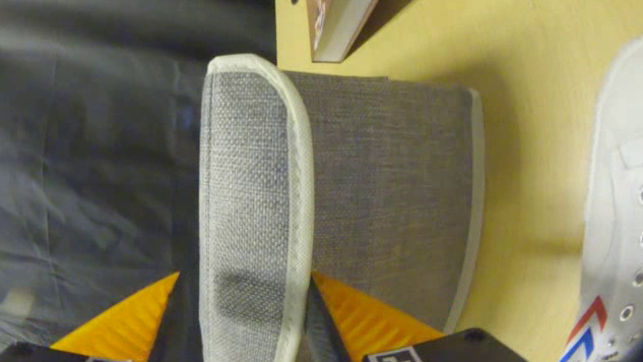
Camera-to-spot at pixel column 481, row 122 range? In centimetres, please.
19.9 cm
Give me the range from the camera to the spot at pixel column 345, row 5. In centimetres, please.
24.7 cm
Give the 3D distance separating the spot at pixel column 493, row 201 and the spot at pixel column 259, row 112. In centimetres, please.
16.0 cm
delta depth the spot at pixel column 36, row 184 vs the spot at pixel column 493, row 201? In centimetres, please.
48.5 cm
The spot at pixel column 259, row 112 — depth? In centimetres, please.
12.7 cm
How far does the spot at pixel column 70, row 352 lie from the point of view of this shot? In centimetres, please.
6.1 cm
